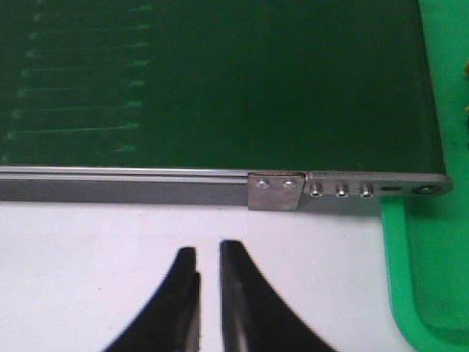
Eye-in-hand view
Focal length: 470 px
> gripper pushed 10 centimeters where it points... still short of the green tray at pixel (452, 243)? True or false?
true
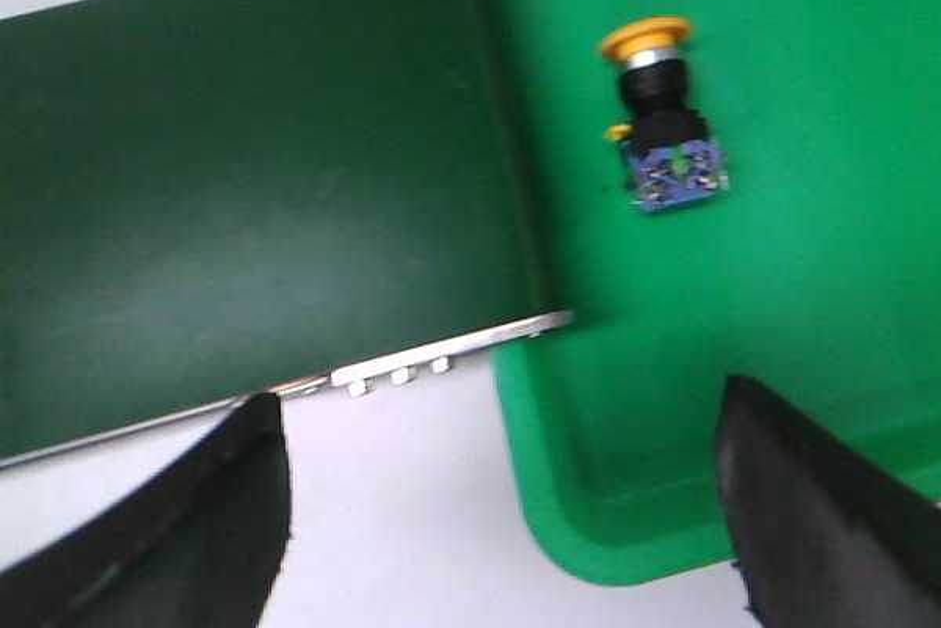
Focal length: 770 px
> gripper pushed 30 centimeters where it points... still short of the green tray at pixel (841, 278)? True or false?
false
